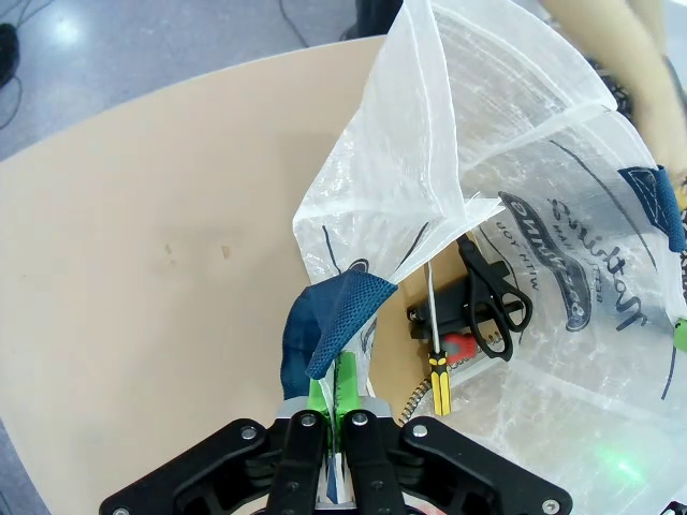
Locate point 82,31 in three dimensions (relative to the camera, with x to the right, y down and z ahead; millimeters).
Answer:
(-1089, -965, 1158)

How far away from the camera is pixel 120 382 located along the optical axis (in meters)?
0.35

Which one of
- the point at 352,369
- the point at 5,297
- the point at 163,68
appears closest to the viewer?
the point at 352,369

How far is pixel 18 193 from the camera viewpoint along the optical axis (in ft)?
1.10

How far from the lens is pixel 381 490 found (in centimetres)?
7.6

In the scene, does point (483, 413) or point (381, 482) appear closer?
point (381, 482)

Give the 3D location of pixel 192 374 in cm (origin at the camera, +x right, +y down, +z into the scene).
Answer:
(-15.3, 11.4, 36.6)

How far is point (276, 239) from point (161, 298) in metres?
0.13

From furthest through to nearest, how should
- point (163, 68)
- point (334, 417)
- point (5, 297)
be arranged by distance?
point (163, 68), point (5, 297), point (334, 417)

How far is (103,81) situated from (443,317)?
149.7cm

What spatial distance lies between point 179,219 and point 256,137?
0.367 feet

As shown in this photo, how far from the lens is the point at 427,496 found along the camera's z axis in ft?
0.31

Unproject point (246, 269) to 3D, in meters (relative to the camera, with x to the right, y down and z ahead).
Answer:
(-0.095, 0.007, 0.374)

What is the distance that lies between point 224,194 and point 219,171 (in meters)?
0.03

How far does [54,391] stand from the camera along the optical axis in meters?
0.34

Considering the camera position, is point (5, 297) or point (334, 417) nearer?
point (334, 417)

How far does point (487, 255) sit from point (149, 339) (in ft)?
1.17

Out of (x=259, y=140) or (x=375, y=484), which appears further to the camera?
(x=259, y=140)

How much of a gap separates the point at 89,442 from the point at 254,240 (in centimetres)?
30.7

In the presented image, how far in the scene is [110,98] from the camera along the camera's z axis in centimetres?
118.8

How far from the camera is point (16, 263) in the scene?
1.101 ft

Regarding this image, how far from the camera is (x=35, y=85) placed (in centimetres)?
113.9

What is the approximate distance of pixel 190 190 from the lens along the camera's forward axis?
0.37 meters
